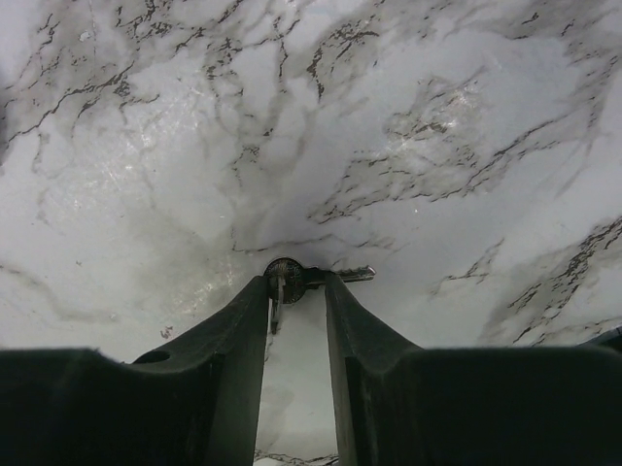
Q: Is the point at (225, 415) further away from the camera than the point at (479, 67)? Return a boolean.
A: False
Q: Estimate how far from the lens the point at (235, 382) is. Answer in cm. Tell me briefly.
A: The point at (235, 382) appears at a camera distance of 8.1 cm.
Q: Camera distance of the point at (66, 38)? Answer in cm. Tell me briefly.
A: The point at (66, 38) appears at a camera distance of 11.9 cm.
Q: Find out if the point at (145, 29) is farther than 5 cm from the camera
Return a boolean.
A: True
